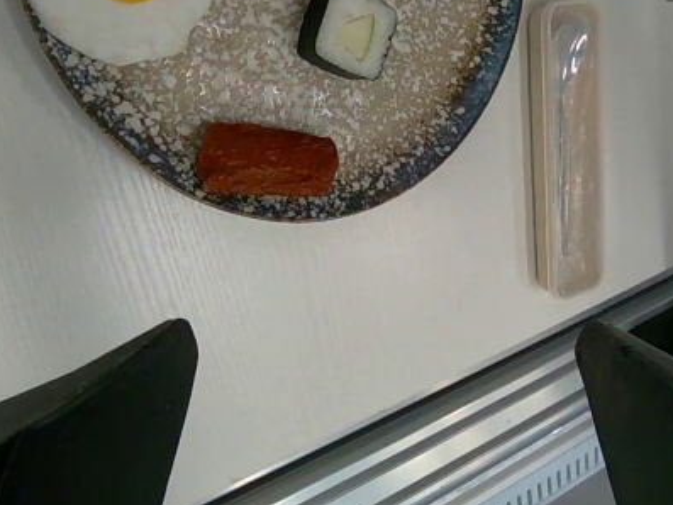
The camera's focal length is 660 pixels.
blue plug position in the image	no blue plug visible
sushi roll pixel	(348, 31)
